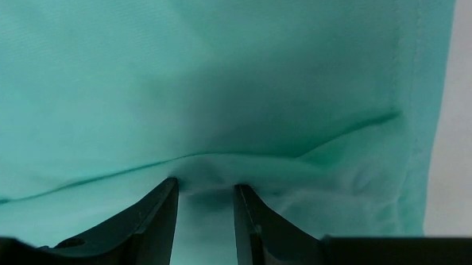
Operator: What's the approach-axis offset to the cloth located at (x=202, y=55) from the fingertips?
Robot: Something like 2.2 centimeters.
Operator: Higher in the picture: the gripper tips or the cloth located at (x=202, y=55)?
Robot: The cloth located at (x=202, y=55) is higher in the picture.
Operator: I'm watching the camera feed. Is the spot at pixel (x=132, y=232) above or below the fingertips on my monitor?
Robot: In the camera image, the spot at pixel (x=132, y=232) is below the fingertips.
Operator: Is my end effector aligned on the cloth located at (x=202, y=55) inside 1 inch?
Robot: no
